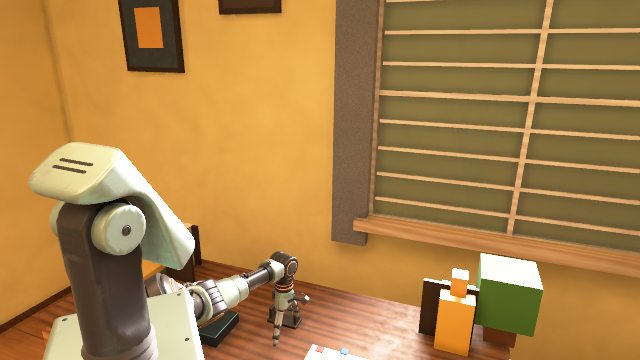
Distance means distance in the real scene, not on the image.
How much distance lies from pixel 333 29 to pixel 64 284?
9.188 ft

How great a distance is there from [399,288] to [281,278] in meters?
1.30

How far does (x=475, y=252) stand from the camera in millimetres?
2087

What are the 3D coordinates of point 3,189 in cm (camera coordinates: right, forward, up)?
(-207.2, 255.6, -6.2)

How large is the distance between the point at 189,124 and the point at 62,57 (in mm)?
1111

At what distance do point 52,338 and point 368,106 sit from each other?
1.69m

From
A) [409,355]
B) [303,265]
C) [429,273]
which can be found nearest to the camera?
[409,355]

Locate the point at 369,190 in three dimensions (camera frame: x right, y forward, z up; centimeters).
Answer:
(27.1, 213.9, -5.8)

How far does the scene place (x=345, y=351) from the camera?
1.30 m

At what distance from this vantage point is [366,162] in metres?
2.05

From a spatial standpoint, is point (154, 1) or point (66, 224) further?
point (154, 1)

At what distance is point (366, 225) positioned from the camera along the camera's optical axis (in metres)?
2.11

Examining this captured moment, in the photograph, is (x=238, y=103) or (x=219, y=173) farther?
(x=219, y=173)

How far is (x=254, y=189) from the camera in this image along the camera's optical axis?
248.0 cm

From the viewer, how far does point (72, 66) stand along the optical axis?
273.0 centimetres

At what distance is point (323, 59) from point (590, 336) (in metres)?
1.99

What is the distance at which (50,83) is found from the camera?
9.056 ft

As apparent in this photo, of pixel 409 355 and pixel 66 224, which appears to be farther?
pixel 409 355

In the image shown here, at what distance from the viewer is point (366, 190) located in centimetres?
209.5

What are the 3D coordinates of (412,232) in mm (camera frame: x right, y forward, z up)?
(480, 2027, -273)

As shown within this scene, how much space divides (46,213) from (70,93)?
0.89m

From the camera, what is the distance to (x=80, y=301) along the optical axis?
345 mm

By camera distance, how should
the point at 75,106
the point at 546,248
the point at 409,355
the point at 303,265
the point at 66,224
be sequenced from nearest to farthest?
the point at 66,224
the point at 409,355
the point at 546,248
the point at 303,265
the point at 75,106
